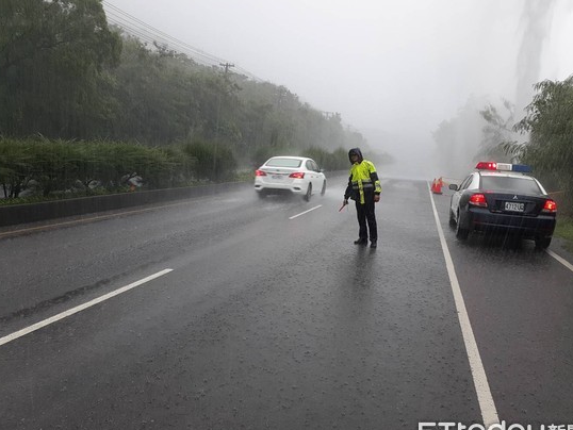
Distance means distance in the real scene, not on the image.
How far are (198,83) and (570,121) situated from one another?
35.4 m

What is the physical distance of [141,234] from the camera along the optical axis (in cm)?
904

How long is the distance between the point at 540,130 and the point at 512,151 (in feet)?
9.76

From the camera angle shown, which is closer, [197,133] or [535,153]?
[535,153]

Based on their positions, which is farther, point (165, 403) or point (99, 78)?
point (99, 78)

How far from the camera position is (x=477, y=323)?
4.76 m

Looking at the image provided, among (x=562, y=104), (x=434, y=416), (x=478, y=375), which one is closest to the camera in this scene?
(x=434, y=416)

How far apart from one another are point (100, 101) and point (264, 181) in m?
17.0

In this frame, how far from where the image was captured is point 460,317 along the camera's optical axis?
4903 millimetres

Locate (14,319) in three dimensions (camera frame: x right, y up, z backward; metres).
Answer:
(-2.58, -0.99, -4.39)

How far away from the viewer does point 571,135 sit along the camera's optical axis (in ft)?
42.9

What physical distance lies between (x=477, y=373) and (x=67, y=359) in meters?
3.24

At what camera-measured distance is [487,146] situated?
4813cm

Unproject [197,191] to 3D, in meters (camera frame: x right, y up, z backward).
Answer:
(-3.50, 0.95, -18.16)

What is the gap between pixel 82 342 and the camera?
156 inches

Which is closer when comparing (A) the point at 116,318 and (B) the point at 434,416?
(B) the point at 434,416

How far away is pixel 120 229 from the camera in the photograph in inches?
379

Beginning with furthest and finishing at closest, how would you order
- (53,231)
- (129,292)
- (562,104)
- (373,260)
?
(562,104), (53,231), (373,260), (129,292)

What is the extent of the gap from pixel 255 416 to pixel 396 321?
2.21 meters

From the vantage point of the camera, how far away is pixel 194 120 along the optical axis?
137 ft

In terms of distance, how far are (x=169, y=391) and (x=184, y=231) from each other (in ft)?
21.4

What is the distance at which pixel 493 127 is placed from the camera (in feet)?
165

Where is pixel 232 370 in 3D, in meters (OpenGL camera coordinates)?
(-0.41, -1.20, -3.53)
